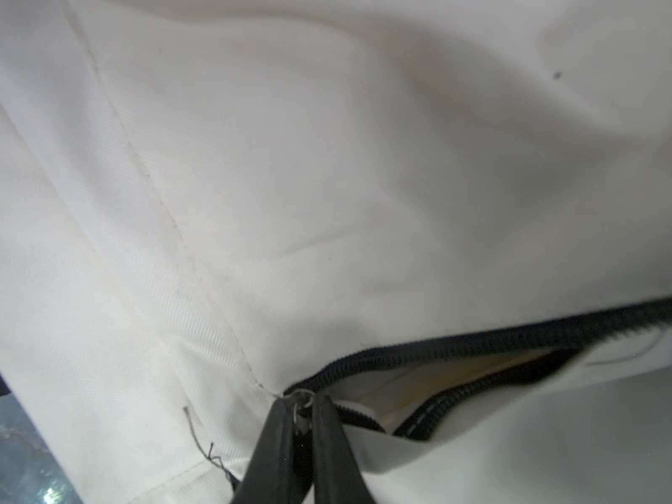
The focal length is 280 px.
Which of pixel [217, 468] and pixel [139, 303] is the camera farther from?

Probably pixel [217, 468].

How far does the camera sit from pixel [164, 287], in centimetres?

It's roughly 9.3 centimeters from the lens.

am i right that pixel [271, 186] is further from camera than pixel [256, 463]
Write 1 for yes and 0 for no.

1

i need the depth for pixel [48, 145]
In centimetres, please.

Approximately 8.3 centimeters.

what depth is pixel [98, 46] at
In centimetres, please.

Estimated at 8.3 centimeters.

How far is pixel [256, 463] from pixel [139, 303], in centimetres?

Roughly 7.0 centimeters.

